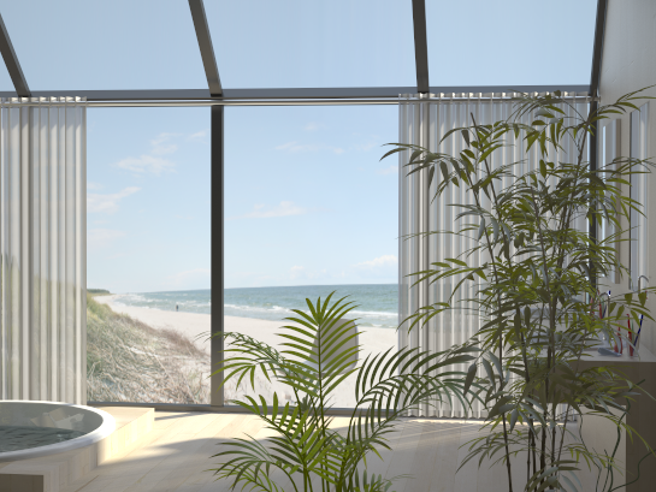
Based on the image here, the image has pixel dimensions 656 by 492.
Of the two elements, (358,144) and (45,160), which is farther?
(358,144)

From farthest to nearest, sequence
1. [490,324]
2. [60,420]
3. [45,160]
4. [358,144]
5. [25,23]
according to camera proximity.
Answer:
[358,144] → [25,23] → [45,160] → [60,420] → [490,324]

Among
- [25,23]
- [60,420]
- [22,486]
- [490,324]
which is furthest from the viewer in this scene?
[25,23]

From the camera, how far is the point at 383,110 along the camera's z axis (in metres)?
17.2

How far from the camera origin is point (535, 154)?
666cm

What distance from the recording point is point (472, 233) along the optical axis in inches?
267

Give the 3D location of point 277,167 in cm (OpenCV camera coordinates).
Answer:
(-82, -127, 1731)

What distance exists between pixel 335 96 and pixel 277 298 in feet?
34.9

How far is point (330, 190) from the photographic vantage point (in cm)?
1732

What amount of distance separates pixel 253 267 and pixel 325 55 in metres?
3.63

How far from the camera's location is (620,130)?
554 cm

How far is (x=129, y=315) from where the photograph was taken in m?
17.0

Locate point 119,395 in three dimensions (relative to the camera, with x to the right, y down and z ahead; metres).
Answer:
(-3.28, 2.35, 16.98)

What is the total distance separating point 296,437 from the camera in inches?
135

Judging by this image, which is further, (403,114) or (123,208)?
(123,208)

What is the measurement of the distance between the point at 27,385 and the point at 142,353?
9858 millimetres

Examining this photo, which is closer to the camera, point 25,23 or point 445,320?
point 445,320

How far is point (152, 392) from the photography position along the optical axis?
1715cm

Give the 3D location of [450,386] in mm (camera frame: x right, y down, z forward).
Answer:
(366, 419, 3173)

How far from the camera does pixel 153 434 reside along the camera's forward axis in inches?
255

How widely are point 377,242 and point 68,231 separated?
1045 centimetres

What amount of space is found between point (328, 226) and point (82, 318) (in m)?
10.3

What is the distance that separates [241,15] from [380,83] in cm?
251
